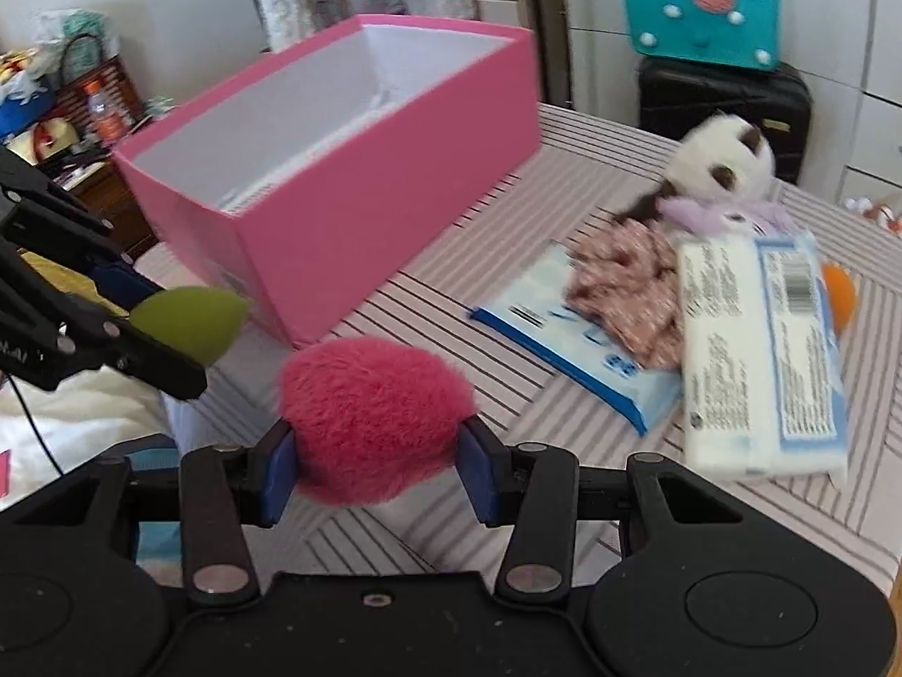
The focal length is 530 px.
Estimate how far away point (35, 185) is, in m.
0.209
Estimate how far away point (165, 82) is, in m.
1.415
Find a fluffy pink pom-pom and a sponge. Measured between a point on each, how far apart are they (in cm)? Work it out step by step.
Fluffy pink pom-pom: at (374, 409), depth ≈ 13.2 cm
Sponge: at (196, 322), depth ≈ 21.3 cm
Offset across the image ≈ 7.7 cm
Depth offset = 21.3 - 13.2 = 8.1 cm
Straight-line distance = sqrt(offset across the image^2 + depth offset^2) = sqrt(7.7^2 + 8.1^2) = 11.2 cm
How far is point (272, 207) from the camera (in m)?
0.267
